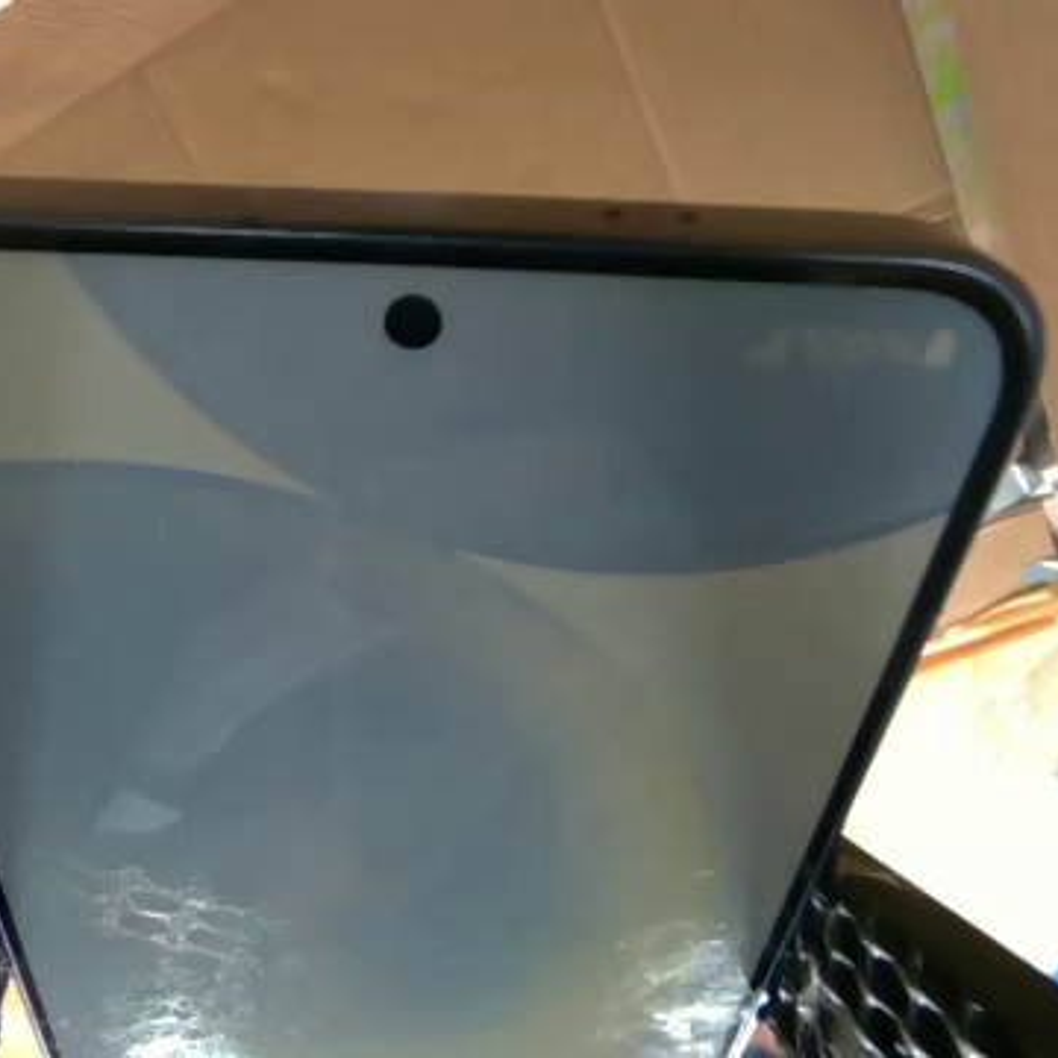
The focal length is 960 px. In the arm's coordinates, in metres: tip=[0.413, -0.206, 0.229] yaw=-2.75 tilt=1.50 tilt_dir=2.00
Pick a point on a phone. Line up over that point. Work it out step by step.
Phone: at (418, 515)
Where the gripper would land: (402, 868)
Gap right in the image ≈ 0.022 m
Gap up in the image ≈ 0.015 m
Image right, in the arm's axes = (cos(yaw), sin(yaw)) = (cos(-2.75), sin(-2.75)) = (-0.924, -0.382)
Image up, in the arm's axes = (-sin(yaw), cos(yaw)) = (0.382, -0.924)
Move = gap right * image right + gap up * image up = 0.022 * (-0.924, -0.382) + 0.015 * (0.382, -0.924) = (-0.015, -0.022) m
New position = tip + move = (0.413, -0.206) + (-0.015, -0.022) = (0.398, -0.228) m
Length of the move = sqrt((-0.015)^2 + (-0.022)^2) = 0.027 m
Already lined up (within 0.02 m)? 0.027 >= 0.02, so no
